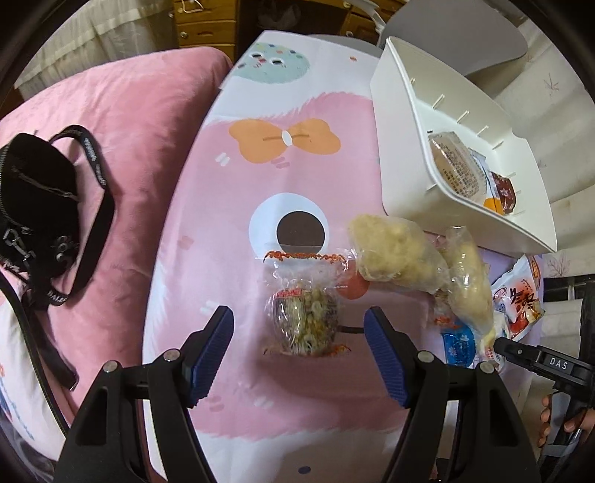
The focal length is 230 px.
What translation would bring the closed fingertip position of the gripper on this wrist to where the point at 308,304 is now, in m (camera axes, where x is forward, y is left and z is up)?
(0.019, -0.008, 0.000)

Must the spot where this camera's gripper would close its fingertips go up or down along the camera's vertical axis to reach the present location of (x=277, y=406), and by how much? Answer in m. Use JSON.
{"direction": "down", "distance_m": 0.093}

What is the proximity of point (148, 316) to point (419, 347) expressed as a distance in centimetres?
24.9

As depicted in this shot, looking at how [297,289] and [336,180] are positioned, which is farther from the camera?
[336,180]

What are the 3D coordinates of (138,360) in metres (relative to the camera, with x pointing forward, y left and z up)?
(0.288, 0.269, -0.184)

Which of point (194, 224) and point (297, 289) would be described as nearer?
point (297, 289)

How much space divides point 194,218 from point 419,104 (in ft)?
1.129

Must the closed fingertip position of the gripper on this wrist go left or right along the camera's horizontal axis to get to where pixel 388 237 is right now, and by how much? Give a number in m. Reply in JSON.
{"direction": "right", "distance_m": 0.066}

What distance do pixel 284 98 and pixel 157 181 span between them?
0.838ft

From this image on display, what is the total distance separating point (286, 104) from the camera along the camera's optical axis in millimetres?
215

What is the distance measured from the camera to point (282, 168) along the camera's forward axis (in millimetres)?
198

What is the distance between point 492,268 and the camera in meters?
0.227

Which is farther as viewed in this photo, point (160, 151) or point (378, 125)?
point (160, 151)

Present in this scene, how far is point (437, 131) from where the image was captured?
251mm

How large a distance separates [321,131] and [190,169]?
136mm

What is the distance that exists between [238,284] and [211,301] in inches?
0.99

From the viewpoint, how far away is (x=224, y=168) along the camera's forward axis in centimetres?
18.9

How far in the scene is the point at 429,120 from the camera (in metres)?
0.253

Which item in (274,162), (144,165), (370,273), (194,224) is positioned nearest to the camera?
(370,273)

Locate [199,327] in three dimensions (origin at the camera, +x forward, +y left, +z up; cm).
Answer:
(16.1, 7.6, -5.9)

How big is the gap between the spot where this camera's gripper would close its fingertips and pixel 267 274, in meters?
0.055

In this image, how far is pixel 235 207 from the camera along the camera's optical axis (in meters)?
0.184

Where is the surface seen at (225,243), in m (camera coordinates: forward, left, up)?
(0.177, 0.057, 0.007)

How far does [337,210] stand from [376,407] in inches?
7.50

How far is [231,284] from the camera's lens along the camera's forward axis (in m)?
0.172

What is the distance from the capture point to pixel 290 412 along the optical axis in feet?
0.520

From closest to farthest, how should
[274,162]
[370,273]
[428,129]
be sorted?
1. [370,273]
2. [274,162]
3. [428,129]
